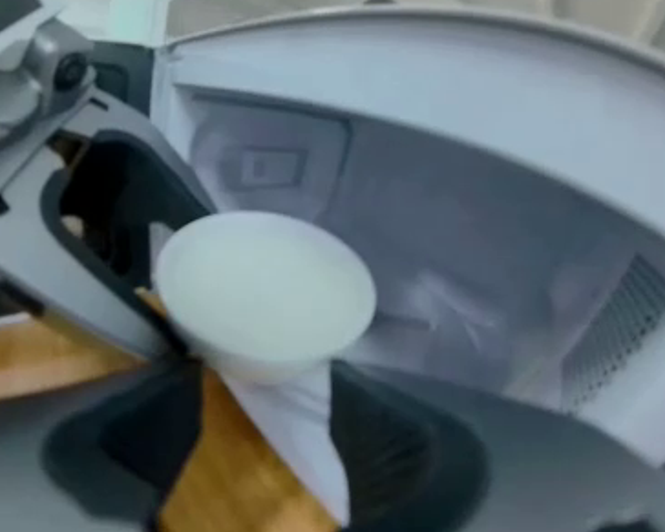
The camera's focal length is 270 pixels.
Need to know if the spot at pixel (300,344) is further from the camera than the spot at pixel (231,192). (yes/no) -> No
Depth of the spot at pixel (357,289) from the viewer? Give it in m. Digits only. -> 0.126
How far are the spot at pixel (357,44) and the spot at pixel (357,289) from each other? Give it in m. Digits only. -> 0.096
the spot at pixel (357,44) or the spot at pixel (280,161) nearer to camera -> spot at pixel (357,44)
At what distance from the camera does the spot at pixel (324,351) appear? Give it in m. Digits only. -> 0.104
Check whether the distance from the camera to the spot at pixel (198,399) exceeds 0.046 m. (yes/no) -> Yes
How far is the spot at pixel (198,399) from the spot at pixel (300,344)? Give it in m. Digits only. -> 0.044
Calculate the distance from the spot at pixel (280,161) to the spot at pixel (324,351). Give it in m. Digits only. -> 0.281
